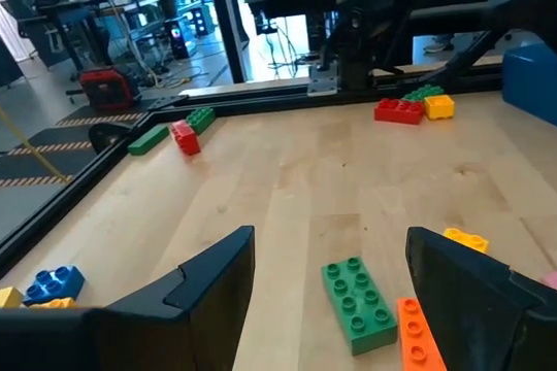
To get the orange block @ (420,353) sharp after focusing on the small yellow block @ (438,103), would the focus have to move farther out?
No
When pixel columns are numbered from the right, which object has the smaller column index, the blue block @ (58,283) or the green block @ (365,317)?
The green block
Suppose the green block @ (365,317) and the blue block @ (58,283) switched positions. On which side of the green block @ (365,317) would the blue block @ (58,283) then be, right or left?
Right
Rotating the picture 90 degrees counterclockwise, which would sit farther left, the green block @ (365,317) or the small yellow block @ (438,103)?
The small yellow block
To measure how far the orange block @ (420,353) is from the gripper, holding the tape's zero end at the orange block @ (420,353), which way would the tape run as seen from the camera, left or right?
Left
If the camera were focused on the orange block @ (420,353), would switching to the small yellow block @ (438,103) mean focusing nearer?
No
